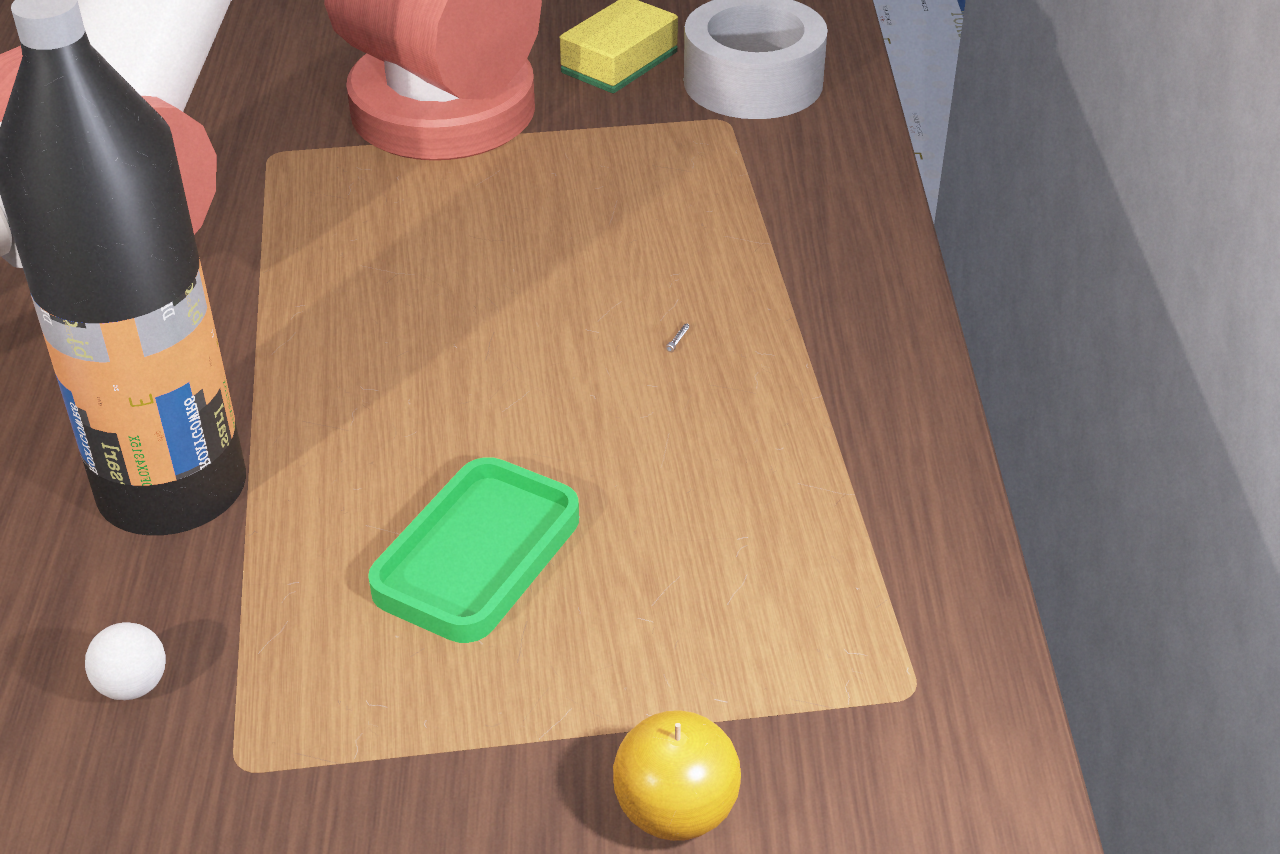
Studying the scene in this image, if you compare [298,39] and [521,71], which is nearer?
[521,71]

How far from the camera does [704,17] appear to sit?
130.8 cm

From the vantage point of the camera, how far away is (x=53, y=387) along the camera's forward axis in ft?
3.445

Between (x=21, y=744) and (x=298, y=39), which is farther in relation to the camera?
(x=298, y=39)

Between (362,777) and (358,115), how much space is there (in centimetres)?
59.2

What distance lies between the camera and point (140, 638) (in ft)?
2.778

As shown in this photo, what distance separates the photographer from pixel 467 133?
4.031 ft

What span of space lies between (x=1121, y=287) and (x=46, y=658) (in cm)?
97.8

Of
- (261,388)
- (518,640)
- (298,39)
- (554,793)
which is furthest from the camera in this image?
(298,39)

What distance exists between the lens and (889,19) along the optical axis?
123.31 inches

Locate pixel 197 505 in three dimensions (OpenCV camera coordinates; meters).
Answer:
(-0.253, 0.045, 0.948)

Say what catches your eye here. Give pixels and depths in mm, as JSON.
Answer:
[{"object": "ball", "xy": [125, 661], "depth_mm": 838}]

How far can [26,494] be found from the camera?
3.208 feet

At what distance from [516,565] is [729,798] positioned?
0.212 meters

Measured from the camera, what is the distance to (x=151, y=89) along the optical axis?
1002 millimetres

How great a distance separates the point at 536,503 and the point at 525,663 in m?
0.118

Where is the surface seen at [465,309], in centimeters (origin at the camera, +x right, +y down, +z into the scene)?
(-11.7, -7.8, 110.8)

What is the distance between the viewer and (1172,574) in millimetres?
1350
